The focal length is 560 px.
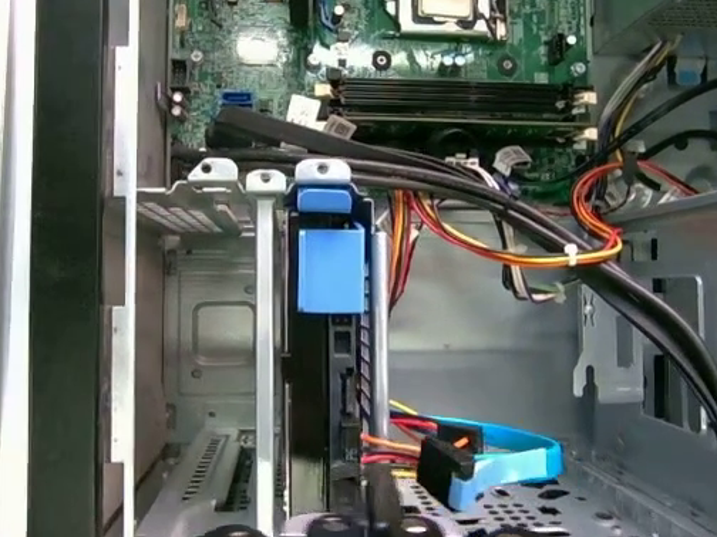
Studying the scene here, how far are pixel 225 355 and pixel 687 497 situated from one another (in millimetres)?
240

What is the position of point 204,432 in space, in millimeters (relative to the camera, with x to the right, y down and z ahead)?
(-87, 92, 312)

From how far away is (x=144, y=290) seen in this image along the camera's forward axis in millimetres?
269

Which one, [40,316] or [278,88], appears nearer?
[40,316]

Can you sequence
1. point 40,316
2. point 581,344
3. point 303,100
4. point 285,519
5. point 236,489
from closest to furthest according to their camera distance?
point 40,316, point 285,519, point 236,489, point 303,100, point 581,344

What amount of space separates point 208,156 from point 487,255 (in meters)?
0.14

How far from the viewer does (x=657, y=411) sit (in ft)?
1.13

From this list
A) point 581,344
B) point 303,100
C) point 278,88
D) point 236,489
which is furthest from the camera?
point 278,88

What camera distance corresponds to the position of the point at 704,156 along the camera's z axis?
35.7 centimetres

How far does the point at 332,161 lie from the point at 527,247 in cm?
13.7

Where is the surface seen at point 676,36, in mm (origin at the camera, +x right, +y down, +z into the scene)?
(181, -133, 326)

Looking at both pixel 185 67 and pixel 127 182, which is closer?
pixel 127 182

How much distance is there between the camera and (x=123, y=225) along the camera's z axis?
15.9cm

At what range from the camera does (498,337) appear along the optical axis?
34.4 cm

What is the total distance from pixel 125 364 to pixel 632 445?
26.4 cm

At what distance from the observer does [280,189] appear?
0.17m

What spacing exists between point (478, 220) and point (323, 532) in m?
0.26

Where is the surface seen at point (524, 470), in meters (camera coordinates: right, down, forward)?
(0.045, 0.055, 0.154)

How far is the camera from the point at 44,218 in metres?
0.15

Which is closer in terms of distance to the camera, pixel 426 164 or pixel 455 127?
pixel 426 164

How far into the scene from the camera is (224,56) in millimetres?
313

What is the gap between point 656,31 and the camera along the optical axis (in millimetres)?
320

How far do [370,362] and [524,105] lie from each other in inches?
8.24
